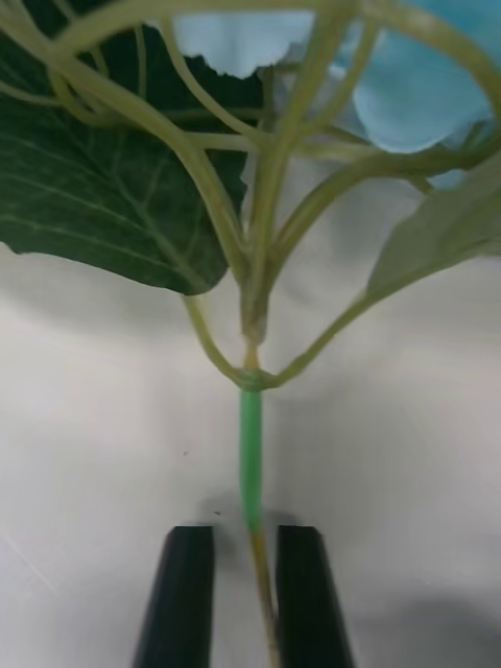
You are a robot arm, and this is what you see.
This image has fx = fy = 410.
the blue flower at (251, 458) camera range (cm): 9.9
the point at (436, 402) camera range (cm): 9.3
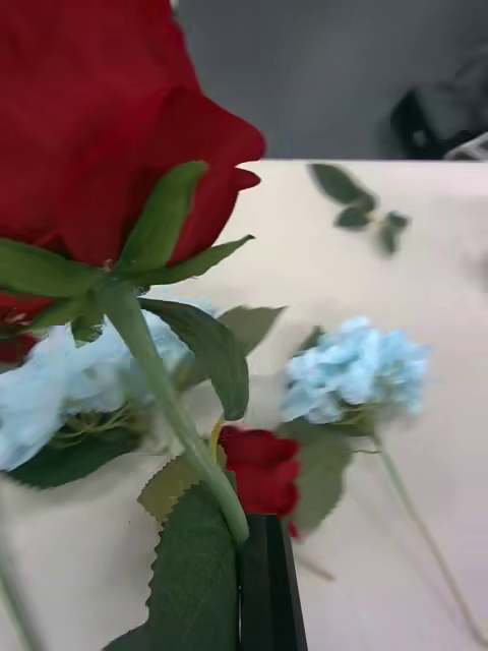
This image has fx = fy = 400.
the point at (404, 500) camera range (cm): 37.7
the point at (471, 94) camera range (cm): 215.6
